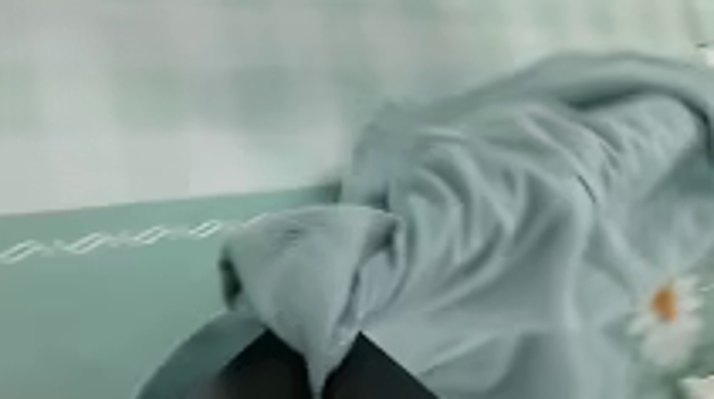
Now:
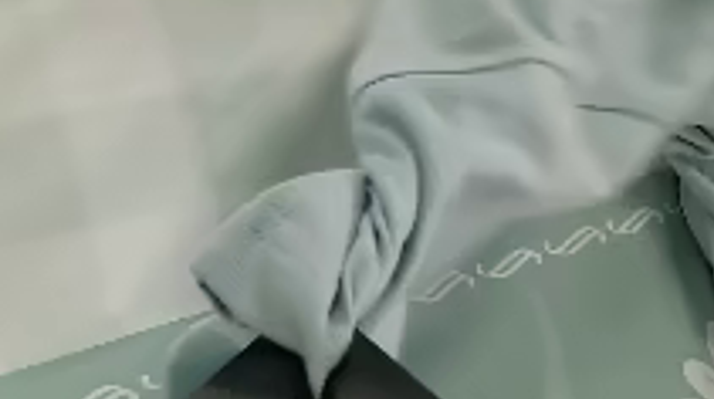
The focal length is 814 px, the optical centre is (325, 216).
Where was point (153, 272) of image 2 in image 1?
out of view
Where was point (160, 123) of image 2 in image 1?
out of view
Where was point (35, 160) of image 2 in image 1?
out of view
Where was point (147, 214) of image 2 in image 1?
out of view
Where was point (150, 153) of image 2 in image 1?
out of view
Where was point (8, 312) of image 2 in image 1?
out of view
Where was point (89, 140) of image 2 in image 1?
out of view
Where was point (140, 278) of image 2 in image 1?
out of view
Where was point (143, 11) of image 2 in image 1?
out of view
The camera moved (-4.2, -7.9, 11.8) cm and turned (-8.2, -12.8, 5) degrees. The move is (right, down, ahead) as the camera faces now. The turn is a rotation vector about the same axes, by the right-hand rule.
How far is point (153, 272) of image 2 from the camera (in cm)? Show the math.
In image 1: out of view, so can't triangulate
Depth by eye ≈ 28.1 cm
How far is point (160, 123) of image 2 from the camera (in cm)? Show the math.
In image 1: out of view, so can't triangulate
Depth by eye ≈ 28.7 cm
